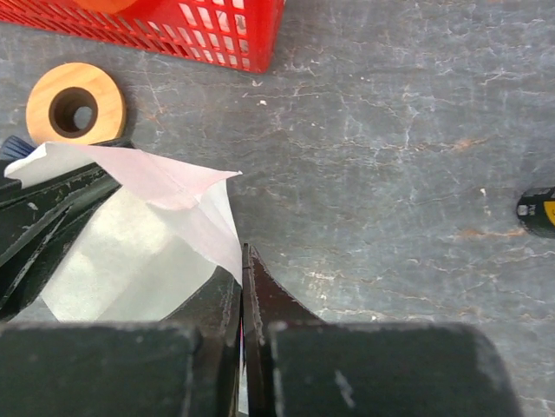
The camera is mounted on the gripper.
[request] camera to the filter @ x=141, y=248 distance pls
Round it.
[reply] About 0.16 metres.
[request] Camera distance of pixel x=94, y=139? Round it.
[reply] About 0.42 metres.
[request] How far does the camera sit from pixel x=485, y=171? Round it.
[reply] About 0.43 metres.
[request] For this image, determine the depth of pixel x=488, y=168. Round it.
[reply] About 0.43 metres.
[request] What distance separates the filter @ x=141, y=248 from pixel x=297, y=71? Round it.
[reply] About 0.35 metres.
[request] Can you measure pixel x=488, y=168 to pixel x=94, y=139? Round it.
[reply] About 0.45 metres.
[request] Please give distance of pixel x=310, y=193 from pixel x=393, y=141. Round it.
[reply] About 0.11 metres.
